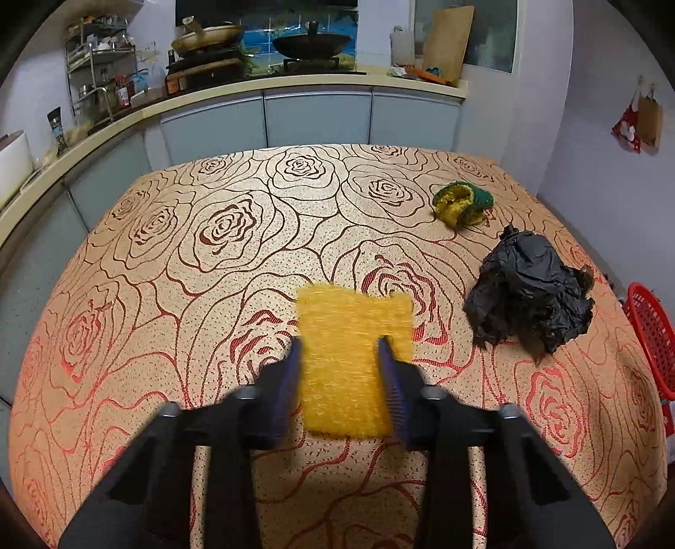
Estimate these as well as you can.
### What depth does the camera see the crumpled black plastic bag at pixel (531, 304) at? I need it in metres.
0.113 m or so.

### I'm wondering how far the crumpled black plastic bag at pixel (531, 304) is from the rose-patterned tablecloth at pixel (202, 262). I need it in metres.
0.231 m

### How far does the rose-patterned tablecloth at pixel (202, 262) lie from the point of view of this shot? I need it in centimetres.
Estimated at 19.1 cm.

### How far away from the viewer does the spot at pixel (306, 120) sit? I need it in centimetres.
The depth is 75.0 cm.

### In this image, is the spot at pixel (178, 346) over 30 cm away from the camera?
nope

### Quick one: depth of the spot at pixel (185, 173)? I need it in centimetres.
I'd estimate 32.2 cm.

